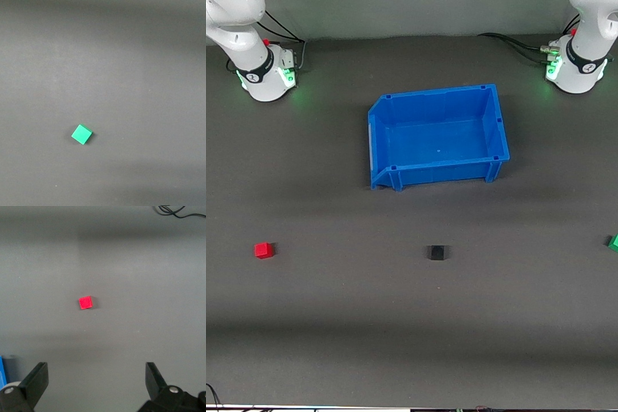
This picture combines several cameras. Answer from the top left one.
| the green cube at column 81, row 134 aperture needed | 3.8 centimeters |
